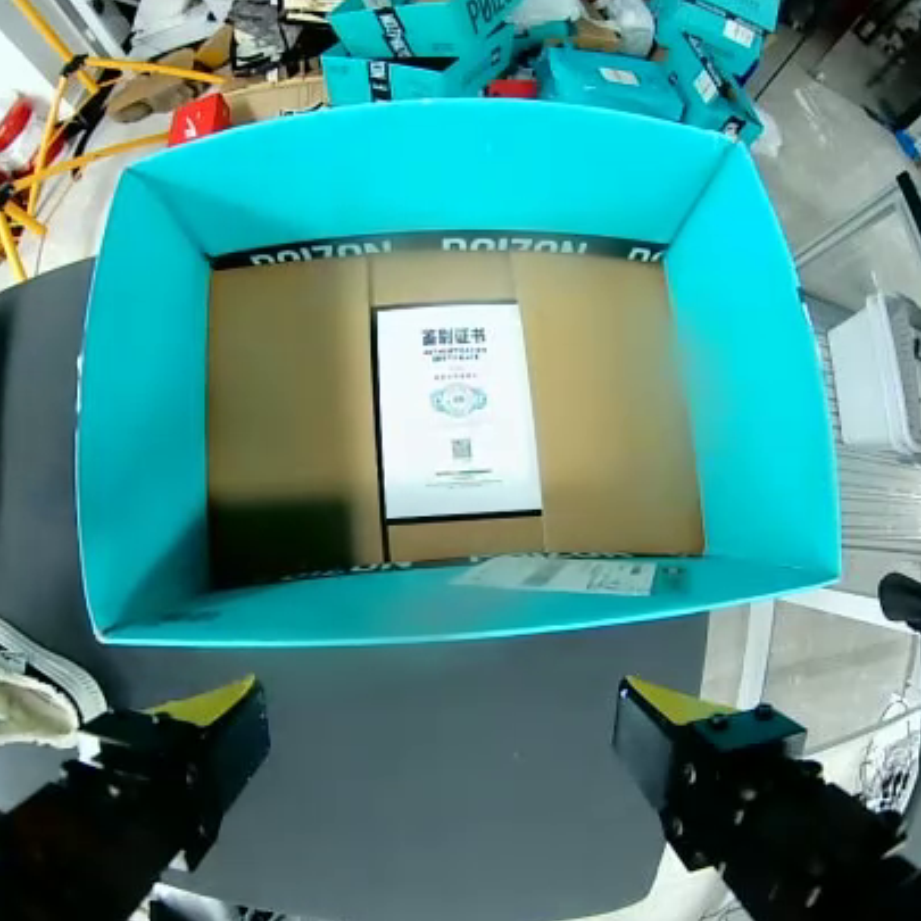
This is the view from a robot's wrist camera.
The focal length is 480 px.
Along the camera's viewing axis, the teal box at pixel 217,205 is 25 cm out.
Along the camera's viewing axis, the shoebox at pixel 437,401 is 34 cm out.
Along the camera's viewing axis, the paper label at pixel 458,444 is 34 cm out.
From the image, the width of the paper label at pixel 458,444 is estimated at 11 cm.
